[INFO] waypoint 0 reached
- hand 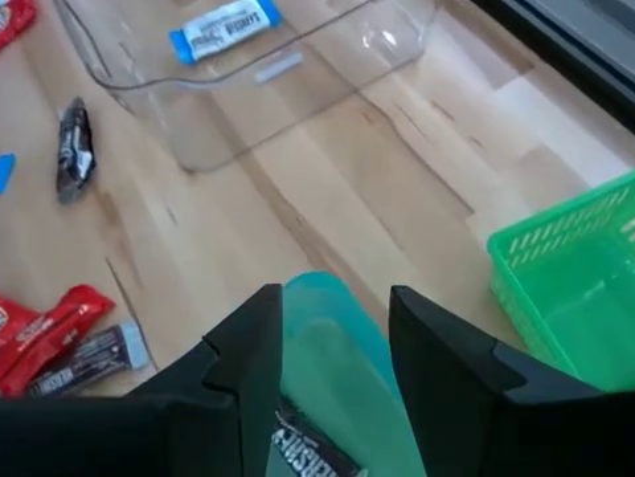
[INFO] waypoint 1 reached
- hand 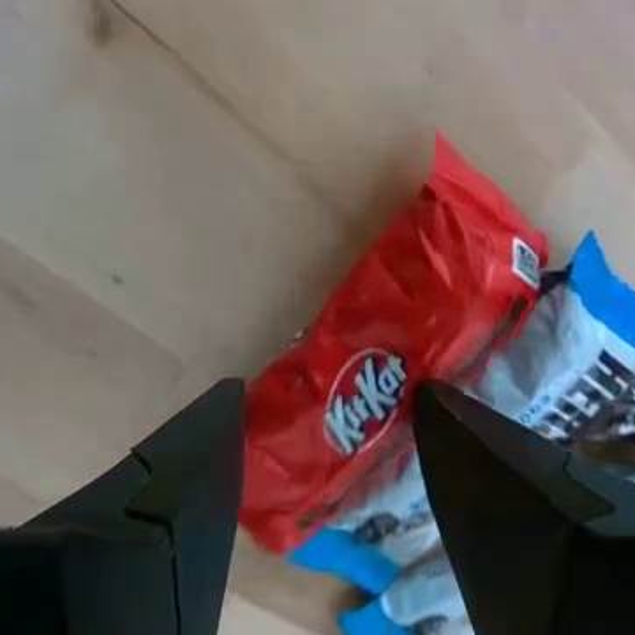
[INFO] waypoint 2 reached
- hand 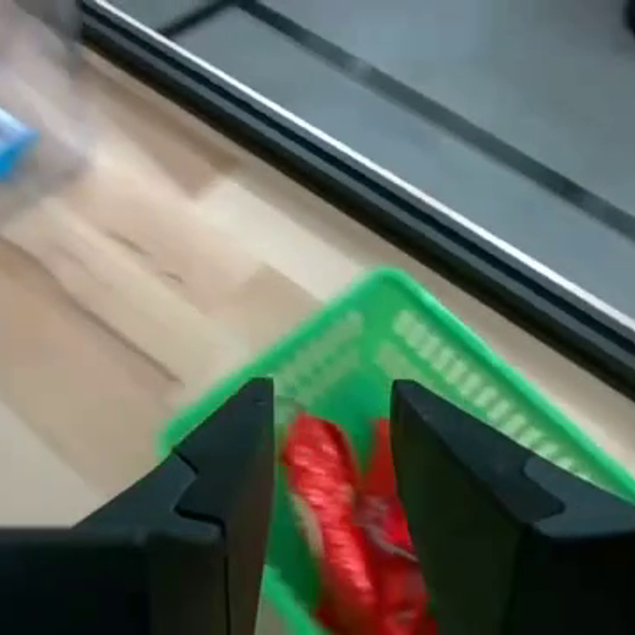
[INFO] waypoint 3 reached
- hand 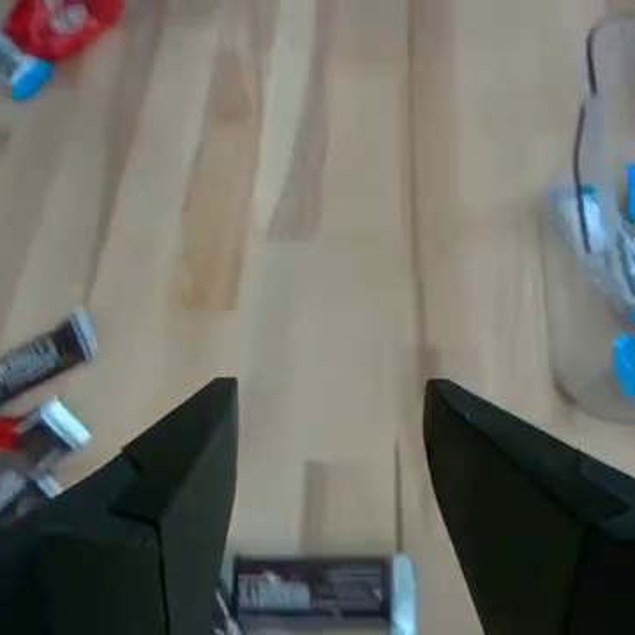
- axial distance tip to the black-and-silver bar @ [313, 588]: 0.09 meters
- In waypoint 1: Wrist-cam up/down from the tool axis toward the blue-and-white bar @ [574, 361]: up
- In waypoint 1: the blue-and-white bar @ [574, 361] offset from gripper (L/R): right by 0.04 meters
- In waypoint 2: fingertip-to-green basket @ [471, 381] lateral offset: right by 0.06 meters
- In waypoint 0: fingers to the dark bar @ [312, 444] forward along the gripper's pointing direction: 0.08 meters
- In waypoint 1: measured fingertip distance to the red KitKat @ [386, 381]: 0.01 meters
